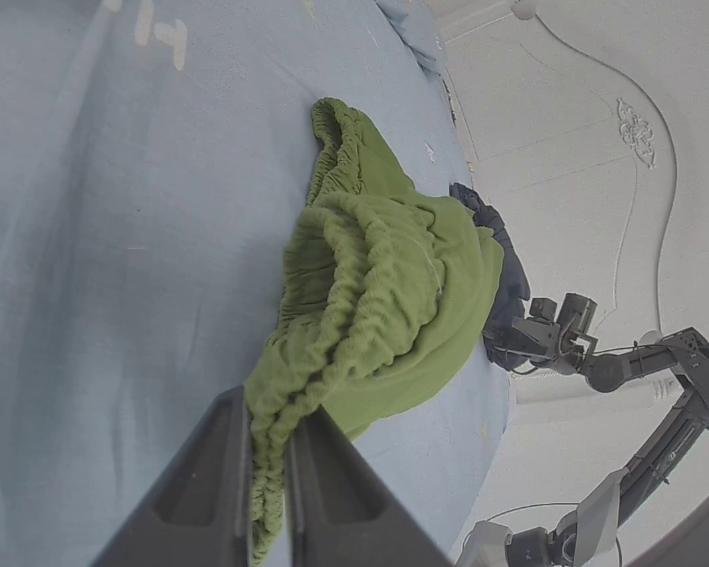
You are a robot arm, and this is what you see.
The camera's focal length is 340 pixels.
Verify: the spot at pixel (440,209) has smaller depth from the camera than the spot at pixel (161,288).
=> no
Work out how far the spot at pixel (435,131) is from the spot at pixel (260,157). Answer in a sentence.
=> The spot at pixel (435,131) and the spot at pixel (260,157) sit about 0.639 m from each other.
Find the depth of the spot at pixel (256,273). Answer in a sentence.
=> The distance between the lens and the spot at pixel (256,273) is 0.142 m.
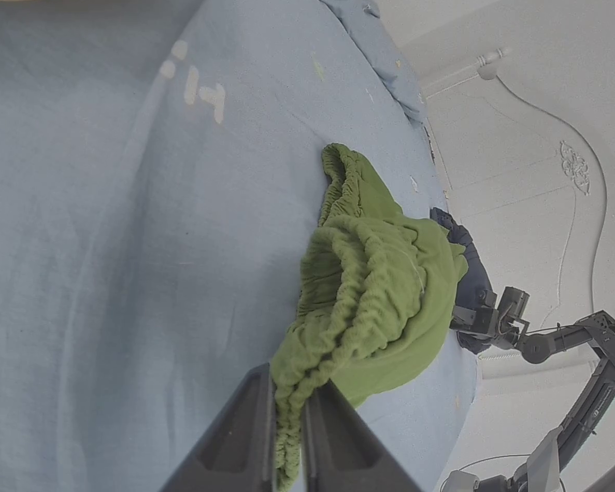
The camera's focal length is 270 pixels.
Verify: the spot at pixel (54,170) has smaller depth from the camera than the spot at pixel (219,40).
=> yes
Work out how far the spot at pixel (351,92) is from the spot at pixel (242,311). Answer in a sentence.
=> The spot at pixel (351,92) and the spot at pixel (242,311) sit about 0.365 m from each other.
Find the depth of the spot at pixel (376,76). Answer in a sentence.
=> The distance between the lens and the spot at pixel (376,76) is 0.626 m.
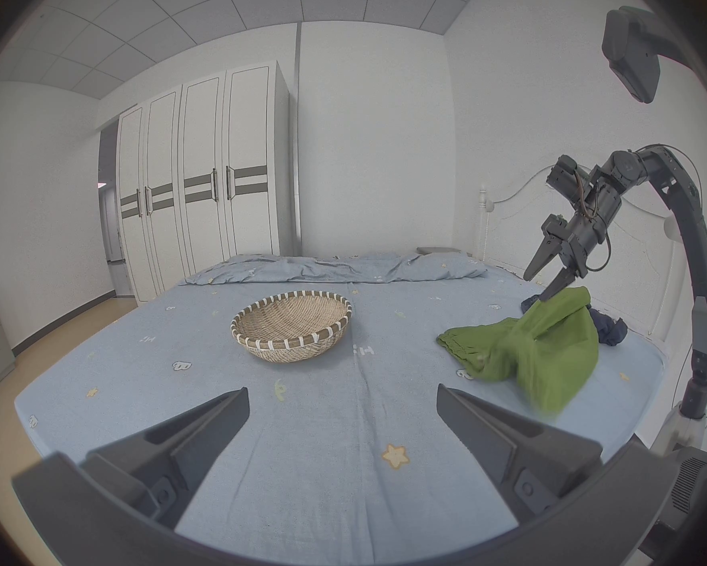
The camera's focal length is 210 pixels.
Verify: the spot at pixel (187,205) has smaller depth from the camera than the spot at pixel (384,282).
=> no
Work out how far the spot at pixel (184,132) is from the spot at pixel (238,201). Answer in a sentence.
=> The spot at pixel (184,132) and the spot at pixel (238,201) sit about 0.760 m from each other.
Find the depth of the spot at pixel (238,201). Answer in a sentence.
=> The distance between the lens and the spot at pixel (238,201) is 1.275 m.
